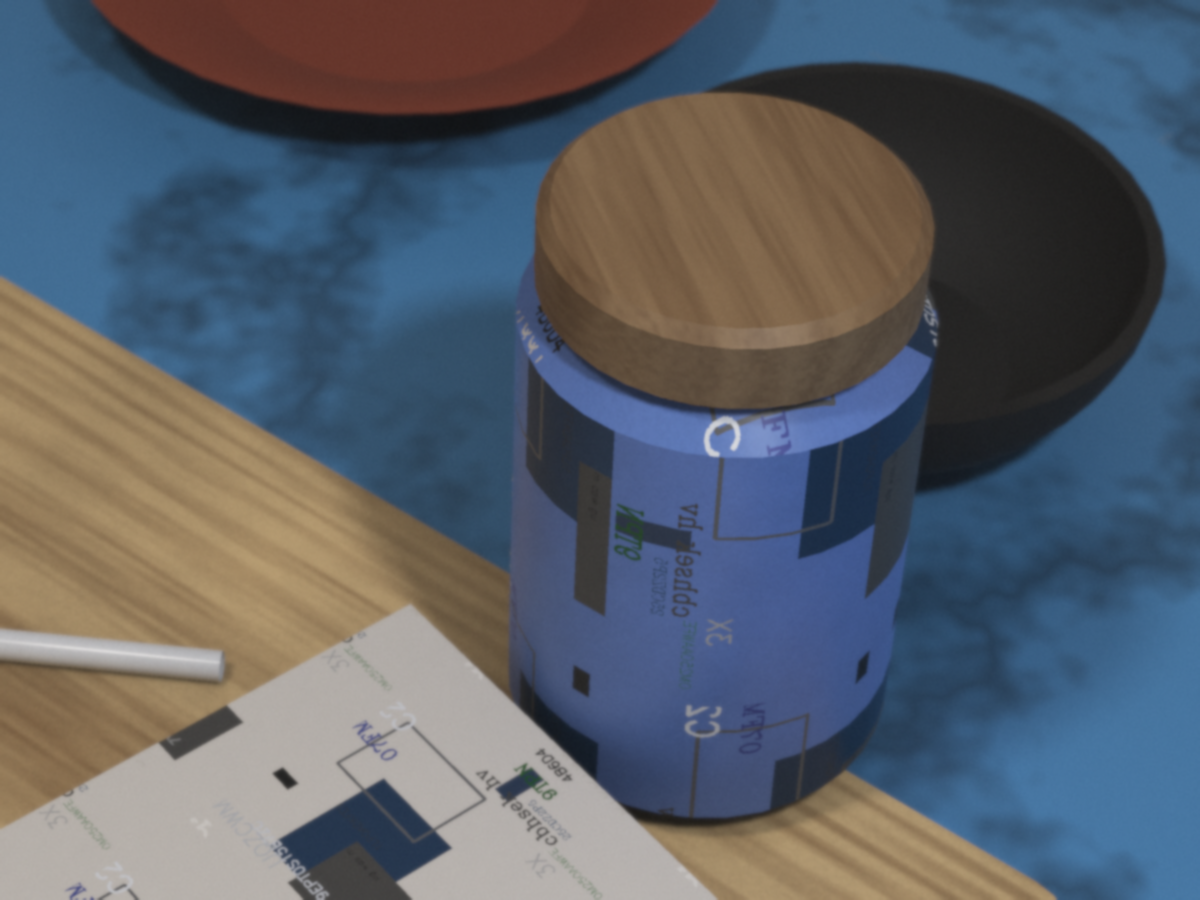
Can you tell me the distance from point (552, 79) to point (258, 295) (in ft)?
0.241

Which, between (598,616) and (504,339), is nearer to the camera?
(598,616)

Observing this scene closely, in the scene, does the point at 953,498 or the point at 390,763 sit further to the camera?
the point at 953,498

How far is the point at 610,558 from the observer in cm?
45.2

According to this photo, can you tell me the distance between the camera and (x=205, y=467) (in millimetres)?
547

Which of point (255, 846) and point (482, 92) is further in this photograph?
point (482, 92)

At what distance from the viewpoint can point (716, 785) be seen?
481 millimetres

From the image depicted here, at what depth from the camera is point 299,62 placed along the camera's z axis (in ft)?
2.060

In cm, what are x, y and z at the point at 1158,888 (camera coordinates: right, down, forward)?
(8.8, 6.9, 48.7)

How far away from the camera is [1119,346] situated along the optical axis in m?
0.529

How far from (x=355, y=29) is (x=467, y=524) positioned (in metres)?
0.141

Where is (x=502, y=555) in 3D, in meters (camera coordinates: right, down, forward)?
(-0.017, 0.018, 0.535)

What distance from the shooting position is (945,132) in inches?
23.07

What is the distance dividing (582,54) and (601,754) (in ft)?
0.610

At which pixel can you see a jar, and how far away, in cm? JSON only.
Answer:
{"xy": [716, 448], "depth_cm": 43.2}

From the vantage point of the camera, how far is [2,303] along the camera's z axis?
22.72 inches

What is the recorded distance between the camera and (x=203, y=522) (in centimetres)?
53.7

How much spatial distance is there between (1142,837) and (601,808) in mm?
89
